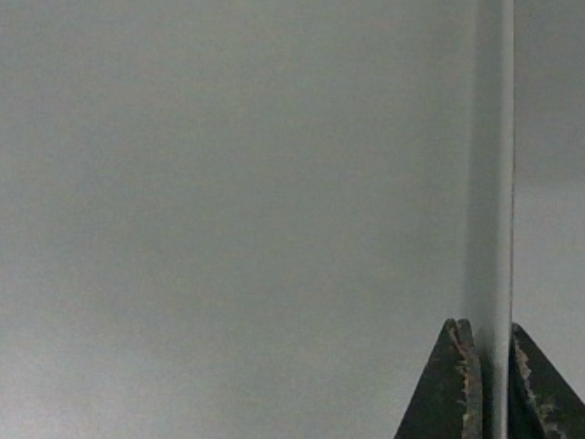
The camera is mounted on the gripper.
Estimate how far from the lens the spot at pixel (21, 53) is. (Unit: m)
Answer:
Estimated at 0.174 m.
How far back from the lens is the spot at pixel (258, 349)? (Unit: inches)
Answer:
4.6 in from the camera.
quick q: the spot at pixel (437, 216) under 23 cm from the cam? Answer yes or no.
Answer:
yes
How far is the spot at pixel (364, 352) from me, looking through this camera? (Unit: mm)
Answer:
Somewhere near 111 mm.
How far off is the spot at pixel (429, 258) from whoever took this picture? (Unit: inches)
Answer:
Around 4.5 in.
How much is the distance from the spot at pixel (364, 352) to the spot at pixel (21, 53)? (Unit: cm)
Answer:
Best guess: 11.4 cm.
